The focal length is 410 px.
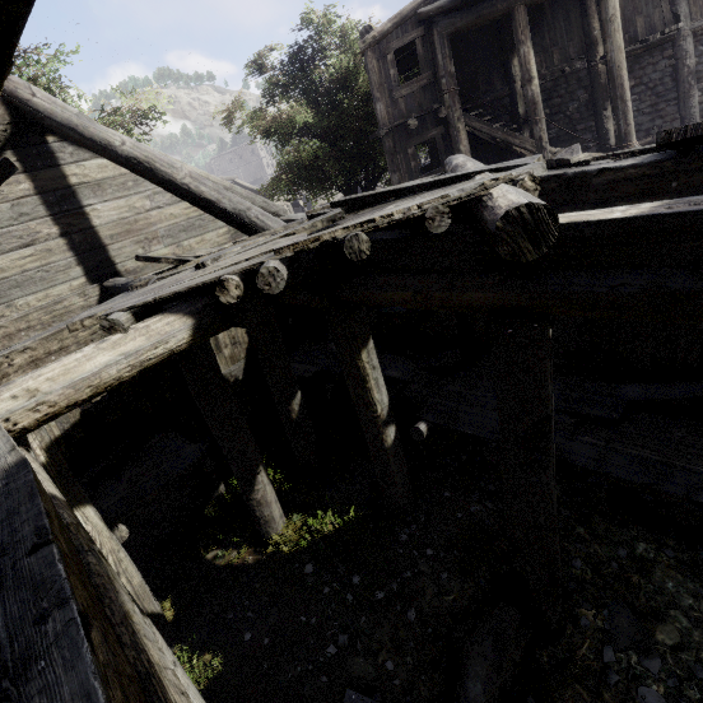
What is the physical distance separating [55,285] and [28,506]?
662 centimetres

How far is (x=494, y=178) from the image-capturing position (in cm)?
347

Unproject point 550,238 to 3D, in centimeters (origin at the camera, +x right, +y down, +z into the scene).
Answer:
(141, -81, 295)

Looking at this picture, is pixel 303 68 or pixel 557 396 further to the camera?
pixel 303 68

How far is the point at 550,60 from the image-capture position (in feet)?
44.7

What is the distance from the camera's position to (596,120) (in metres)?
14.1

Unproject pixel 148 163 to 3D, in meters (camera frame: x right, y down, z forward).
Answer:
(-3.04, -2.81, 5.80)

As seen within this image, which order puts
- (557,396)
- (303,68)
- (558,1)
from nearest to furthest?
(557,396) < (558,1) < (303,68)

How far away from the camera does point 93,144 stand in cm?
577

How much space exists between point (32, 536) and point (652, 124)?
1882 centimetres

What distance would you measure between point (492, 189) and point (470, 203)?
64cm

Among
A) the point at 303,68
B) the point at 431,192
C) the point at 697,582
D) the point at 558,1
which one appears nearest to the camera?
the point at 431,192

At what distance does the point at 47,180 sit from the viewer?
20.8ft

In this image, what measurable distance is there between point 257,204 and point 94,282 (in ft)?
12.4

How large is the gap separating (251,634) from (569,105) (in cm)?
1749

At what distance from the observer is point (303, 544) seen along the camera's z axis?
7096 mm

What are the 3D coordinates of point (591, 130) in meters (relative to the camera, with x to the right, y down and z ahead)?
(8.32, -7.74, 14.30)

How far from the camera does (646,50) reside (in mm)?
13158

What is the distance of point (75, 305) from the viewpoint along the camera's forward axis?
6.77 meters

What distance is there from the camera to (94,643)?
3.34 ft

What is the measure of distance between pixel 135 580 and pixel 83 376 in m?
4.06

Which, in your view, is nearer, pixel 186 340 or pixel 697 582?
pixel 186 340

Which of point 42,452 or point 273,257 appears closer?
point 273,257
